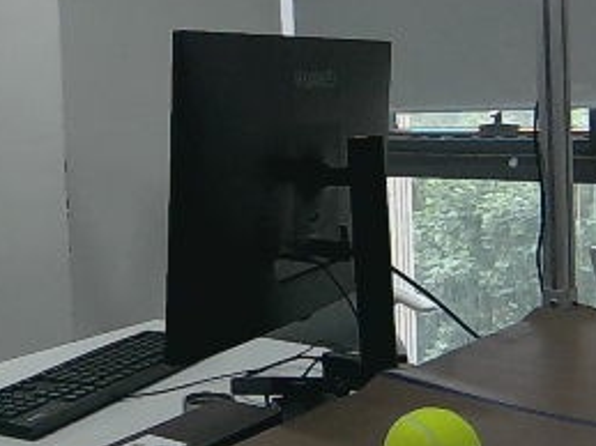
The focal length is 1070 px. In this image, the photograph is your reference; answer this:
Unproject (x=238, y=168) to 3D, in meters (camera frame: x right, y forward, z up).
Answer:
(-0.059, 1.062, 0.054)

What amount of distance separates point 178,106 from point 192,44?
0.060 m

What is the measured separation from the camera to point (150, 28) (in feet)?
8.264

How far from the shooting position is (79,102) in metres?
2.335

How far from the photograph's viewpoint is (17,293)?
241.6 cm

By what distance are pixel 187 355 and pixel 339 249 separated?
306 mm

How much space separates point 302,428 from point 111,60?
1.642 m

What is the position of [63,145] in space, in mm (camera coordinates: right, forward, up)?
(-514, 2301, 168)

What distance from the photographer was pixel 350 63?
1.294 meters

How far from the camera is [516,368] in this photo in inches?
43.31

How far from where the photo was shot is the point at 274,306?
3.805 ft

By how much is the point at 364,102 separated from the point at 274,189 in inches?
9.98

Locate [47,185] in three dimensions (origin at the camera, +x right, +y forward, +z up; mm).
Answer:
(-556, 2333, 83)

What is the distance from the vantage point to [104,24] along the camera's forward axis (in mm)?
2389

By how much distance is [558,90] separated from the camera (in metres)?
1.314

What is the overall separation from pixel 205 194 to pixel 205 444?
9.11 inches

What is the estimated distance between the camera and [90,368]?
144.1cm
